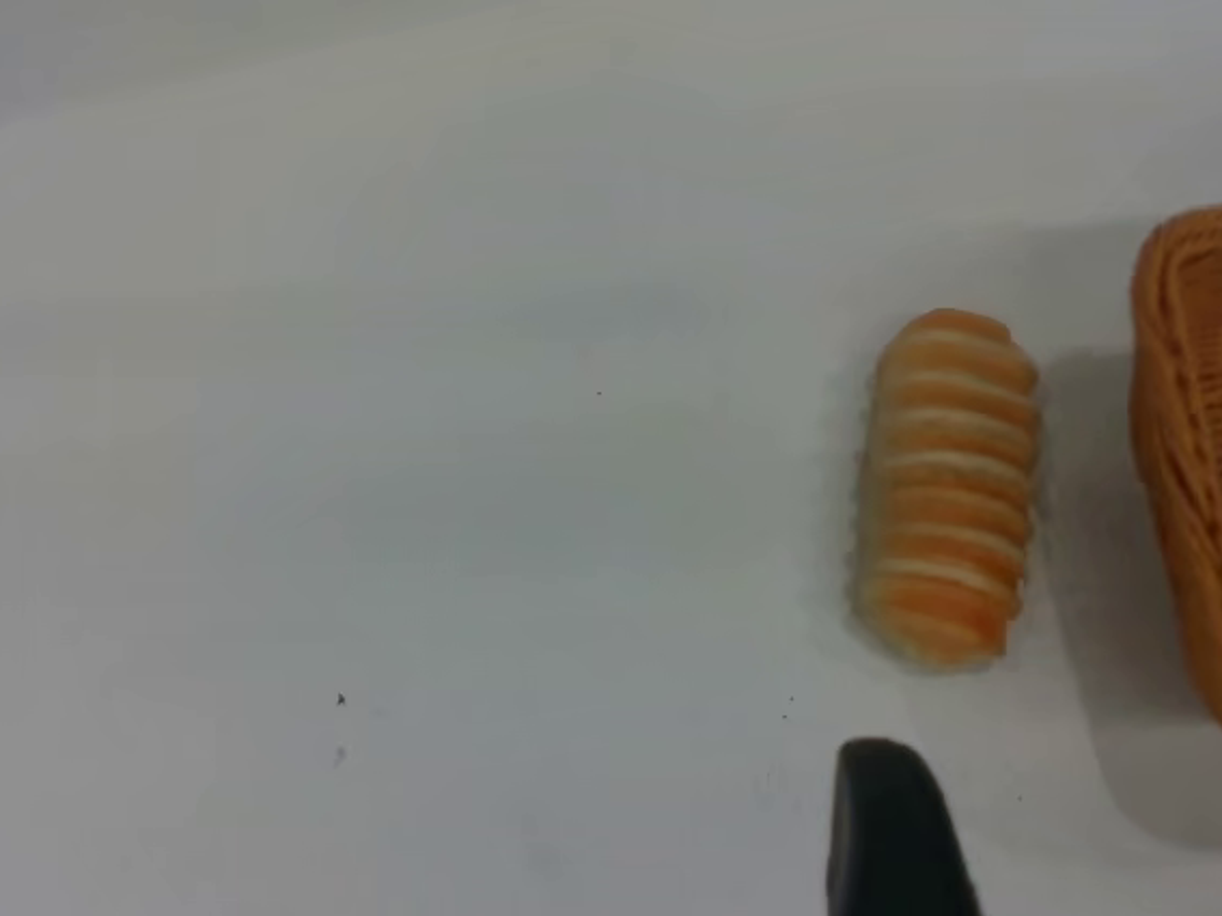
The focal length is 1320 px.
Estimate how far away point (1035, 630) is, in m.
0.515
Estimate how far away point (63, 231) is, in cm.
57.6
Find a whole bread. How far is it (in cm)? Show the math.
Location: (951, 490)
Opposite edges: (858, 483), (1034, 497)
Apparent size = √((1034 − 858)² + (497 − 483)²) = 177 px
True size ≈ 6.6 cm
Depth = focal length × true size ÷ apparent size = 1320 × 6.6 ÷ 177 = 49.2 cm
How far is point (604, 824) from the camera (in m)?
0.480
